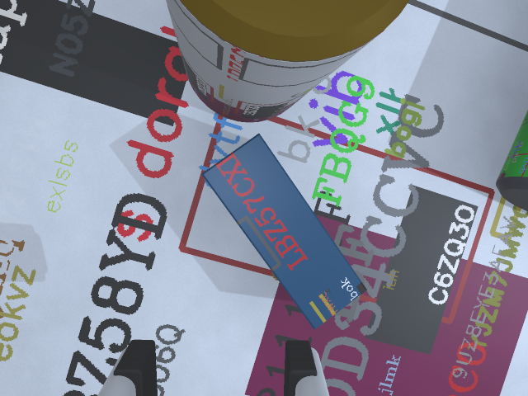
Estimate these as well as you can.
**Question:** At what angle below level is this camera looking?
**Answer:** Around 81 degrees

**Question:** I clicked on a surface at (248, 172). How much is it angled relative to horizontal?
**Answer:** Around 0 degrees

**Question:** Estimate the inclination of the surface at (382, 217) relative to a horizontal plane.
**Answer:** Around 0 degrees

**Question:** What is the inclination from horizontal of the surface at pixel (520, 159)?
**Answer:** Around 86 degrees

